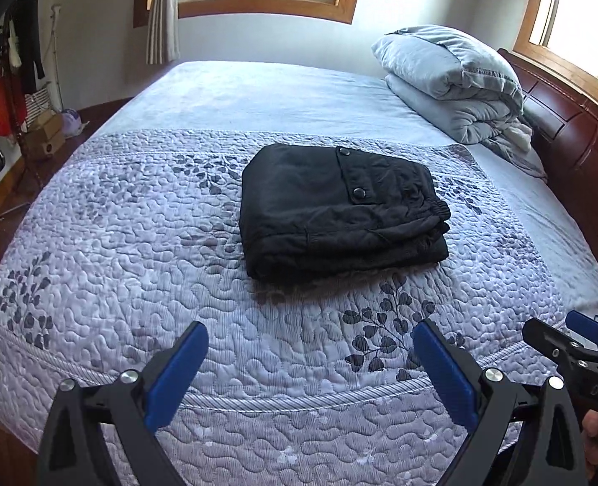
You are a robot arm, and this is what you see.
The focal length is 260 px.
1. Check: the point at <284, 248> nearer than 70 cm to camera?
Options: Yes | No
Yes
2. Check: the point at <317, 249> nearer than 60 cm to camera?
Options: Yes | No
Yes
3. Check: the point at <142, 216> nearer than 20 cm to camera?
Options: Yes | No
No
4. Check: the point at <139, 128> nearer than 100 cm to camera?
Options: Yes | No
Yes
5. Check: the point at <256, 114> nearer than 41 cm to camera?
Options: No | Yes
No
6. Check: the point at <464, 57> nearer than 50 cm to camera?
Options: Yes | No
No
